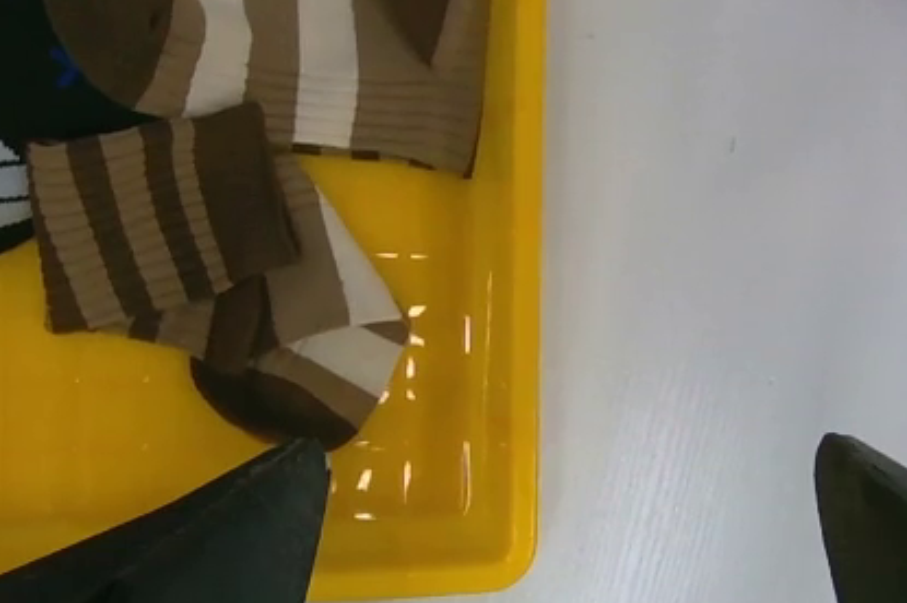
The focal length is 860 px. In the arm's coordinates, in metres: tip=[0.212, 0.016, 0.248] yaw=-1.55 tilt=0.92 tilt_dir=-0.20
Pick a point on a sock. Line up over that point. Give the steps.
Sock: at (184, 18)
Where the gripper would land: (421, 402)
Offset right in the picture ≈ -0.093 m
Offset up in the picture ≈ 0.145 m
Picture right, in the arm's axes = (cos(yaw), sin(yaw)) = (cos(-1.55), sin(-1.55)) = (0.021, -1.000)
Picture up, in the arm's axes = (-sin(yaw), cos(yaw)) = (1.000, 0.021)
Move = offset right × picture right + offset up × picture up = -0.093 × (0.021, -1.000) + 0.145 × (1.000, 0.021) = (0.143, 0.096) m
New position = tip + move = (0.212, 0.016) + (0.143, 0.096) = (0.355, 0.112) m
Distance to move = √(0.143² + 0.096²) = 0.172 m
Lined up before the move (within 0.02 m)? 0.172 ≥ 0.02, so no
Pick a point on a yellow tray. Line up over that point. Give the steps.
Yellow tray: at (9, 440)
Where the gripper would land: (421, 402)
Offset right in the picture ≈ -0.162 m
Offset up in the picture ≈ -0.013 m
Picture right, in the arm's axes = (cos(yaw), sin(yaw)) = (cos(-1.55), sin(-1.55)) = (0.021, -1.000)
Picture up, in the arm's axes = (-sin(yaw), cos(yaw)) = (1.000, 0.021)
Move = offset right × picture right + offset up × picture up = -0.162 × (0.021, -1.000) + (-0.013) × (1.000, 0.021) = (-0.016, 0.162) m
New position = tip + move = (0.212, 0.016) + (-0.016, 0.162) = (0.196, 0.178) m
Distance to move = √((-0.016)² + 0.162²) = 0.163 m
Lined up before the move (within 0.02 m)? 0.163 ≥ 0.02, so no
